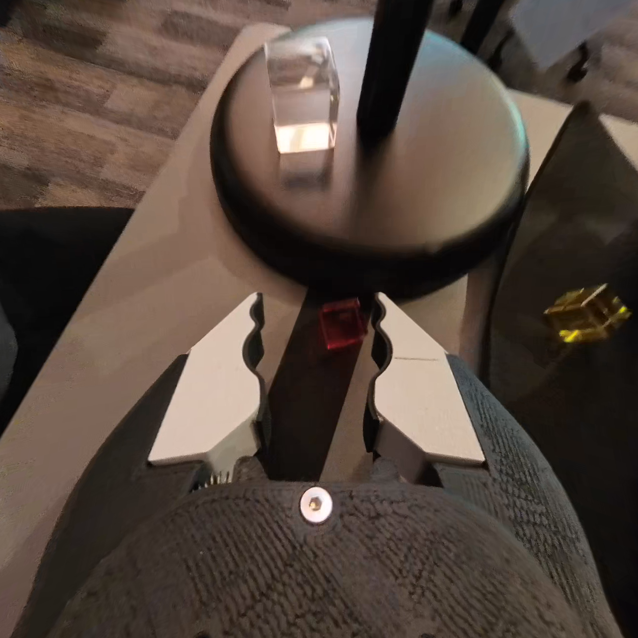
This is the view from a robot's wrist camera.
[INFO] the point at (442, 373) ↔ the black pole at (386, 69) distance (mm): 173
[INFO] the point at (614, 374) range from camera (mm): 176
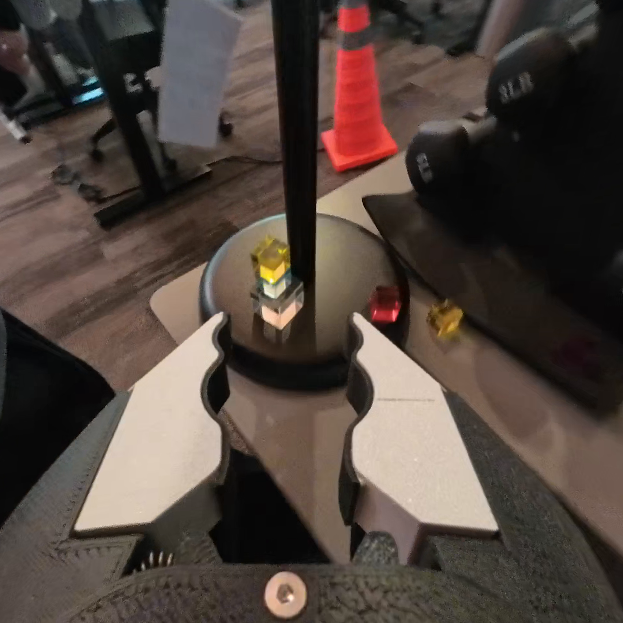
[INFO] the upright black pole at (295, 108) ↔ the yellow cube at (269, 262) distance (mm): 111
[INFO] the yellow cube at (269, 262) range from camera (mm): 309
